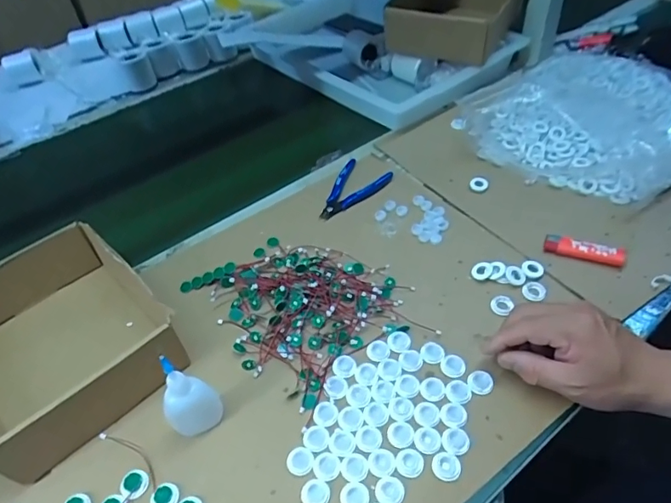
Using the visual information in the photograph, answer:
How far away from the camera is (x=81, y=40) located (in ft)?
3.380

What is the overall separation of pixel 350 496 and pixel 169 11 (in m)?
1.070

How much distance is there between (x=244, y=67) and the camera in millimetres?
1026

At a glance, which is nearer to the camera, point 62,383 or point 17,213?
point 62,383

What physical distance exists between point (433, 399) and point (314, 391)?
11.1cm

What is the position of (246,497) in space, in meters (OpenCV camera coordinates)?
(-0.074, 0.204, 0.401)

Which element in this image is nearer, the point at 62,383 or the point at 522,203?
the point at 62,383

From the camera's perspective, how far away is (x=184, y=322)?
52.7cm

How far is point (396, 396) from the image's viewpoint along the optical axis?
17.58 inches

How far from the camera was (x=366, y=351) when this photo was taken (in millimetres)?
483

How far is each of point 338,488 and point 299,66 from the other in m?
0.673

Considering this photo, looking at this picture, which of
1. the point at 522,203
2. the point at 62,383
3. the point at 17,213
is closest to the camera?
the point at 62,383

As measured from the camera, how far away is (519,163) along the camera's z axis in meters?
0.655

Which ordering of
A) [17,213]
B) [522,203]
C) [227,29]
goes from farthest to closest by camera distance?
[227,29], [17,213], [522,203]

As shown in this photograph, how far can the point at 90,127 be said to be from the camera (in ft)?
2.825

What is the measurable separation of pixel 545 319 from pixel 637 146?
1.070 feet

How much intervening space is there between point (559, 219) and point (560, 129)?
0.533 feet

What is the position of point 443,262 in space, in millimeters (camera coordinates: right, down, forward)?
(124, 13, 552)

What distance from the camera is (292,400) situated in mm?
455

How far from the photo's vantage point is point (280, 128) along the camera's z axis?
902mm

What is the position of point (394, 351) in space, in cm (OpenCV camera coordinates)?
(5.8, 9.9, 47.9)

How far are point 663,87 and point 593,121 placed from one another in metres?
0.141

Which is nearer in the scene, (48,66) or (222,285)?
(222,285)
